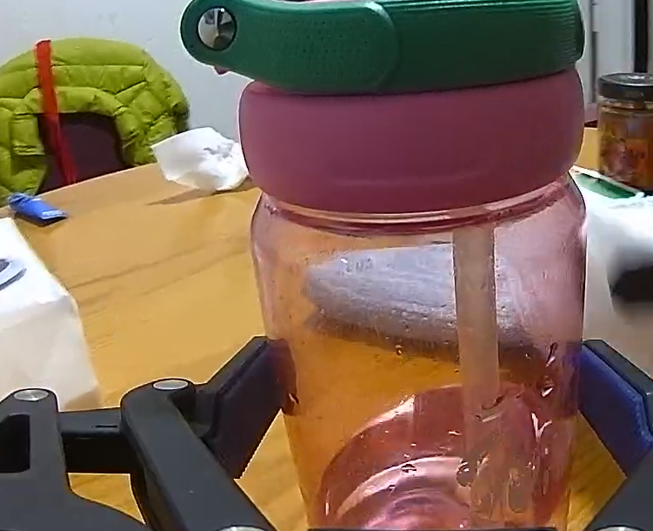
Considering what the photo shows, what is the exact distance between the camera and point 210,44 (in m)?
0.099

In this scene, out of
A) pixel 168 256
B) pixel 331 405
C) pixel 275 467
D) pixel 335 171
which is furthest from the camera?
pixel 168 256

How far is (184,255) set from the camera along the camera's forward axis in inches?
18.63

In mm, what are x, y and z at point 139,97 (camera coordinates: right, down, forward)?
(-442, -376, 1426)

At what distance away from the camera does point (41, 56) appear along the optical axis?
4.305ft

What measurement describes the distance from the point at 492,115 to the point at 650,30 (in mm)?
3254

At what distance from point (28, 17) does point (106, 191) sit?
1.029 meters

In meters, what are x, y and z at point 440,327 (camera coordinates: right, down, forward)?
(0.018, 0.010, 0.105)

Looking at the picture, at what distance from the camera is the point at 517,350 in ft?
0.353

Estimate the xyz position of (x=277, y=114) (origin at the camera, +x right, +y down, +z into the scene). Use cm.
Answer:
(-0.8, -2.3, 9.8)

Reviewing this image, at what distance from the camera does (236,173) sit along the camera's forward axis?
0.614 metres

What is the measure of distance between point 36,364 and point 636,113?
1.477 feet

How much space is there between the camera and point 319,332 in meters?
0.113

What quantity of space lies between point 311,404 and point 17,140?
138.3 centimetres

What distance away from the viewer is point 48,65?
1320 millimetres

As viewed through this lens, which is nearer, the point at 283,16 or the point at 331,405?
the point at 283,16

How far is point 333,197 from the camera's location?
99mm

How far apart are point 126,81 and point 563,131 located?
1467 millimetres

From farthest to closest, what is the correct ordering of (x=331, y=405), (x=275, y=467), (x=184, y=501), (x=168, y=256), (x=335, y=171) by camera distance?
(x=168, y=256) → (x=275, y=467) → (x=331, y=405) → (x=335, y=171) → (x=184, y=501)

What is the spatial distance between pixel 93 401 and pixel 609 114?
1.427ft

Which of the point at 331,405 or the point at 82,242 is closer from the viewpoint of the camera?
the point at 331,405

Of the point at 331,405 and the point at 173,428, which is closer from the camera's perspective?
the point at 173,428

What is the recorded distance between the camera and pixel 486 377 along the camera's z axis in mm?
108
